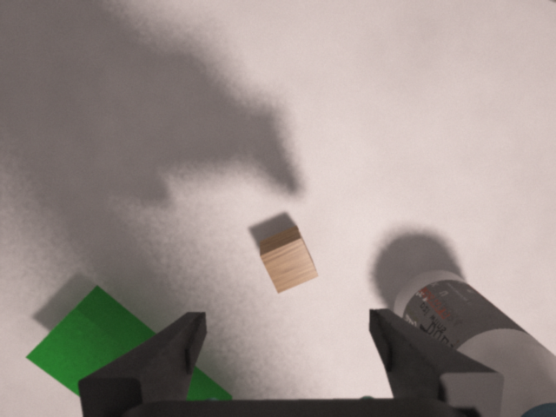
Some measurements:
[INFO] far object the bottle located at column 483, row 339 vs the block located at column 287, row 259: The block.
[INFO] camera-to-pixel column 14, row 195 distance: 222 mm.
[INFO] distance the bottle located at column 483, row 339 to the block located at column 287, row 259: 104 mm.
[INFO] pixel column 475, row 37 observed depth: 212 mm.
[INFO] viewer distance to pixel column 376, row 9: 206 mm.
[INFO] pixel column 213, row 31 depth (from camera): 205 mm.
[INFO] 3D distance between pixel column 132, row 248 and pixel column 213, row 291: 58 mm.
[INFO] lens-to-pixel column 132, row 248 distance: 234 mm.
